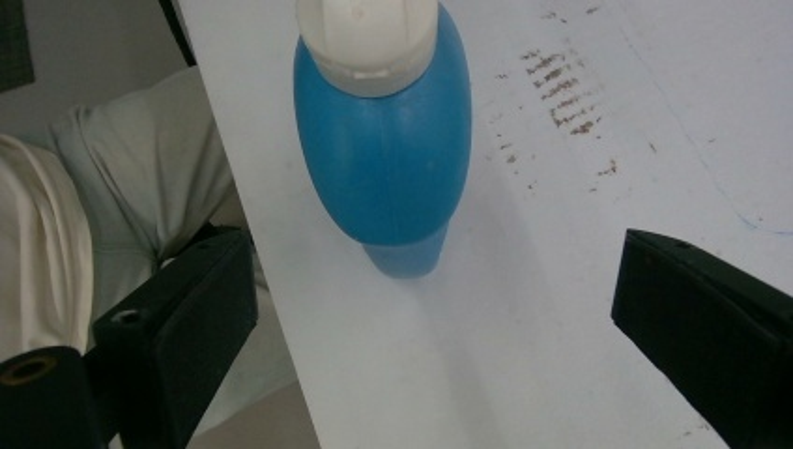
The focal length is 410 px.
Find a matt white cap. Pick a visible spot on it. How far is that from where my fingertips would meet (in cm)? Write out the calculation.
Where the fingertips would meet: pixel (427, 255), depth ≈ 11.2 cm
Matt white cap: pixel (371, 38), depth ≈ 8.6 cm
Forward = object depth - fingertip depth = 8.6 - 11.2 = -2.6 cm
Right of the fingertips ≈ -1.4 cm
Down from the fingertips ≈ -4.8 cm
Distance = √(forward² + right² + down²) = √((-2.6)² + (-1.4)² + (-4.8)²) = 5.6 cm
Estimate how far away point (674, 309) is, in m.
0.079
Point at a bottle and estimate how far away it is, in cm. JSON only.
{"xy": [380, 68], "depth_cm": 9.1}
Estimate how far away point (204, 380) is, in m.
0.074
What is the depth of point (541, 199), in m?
0.270
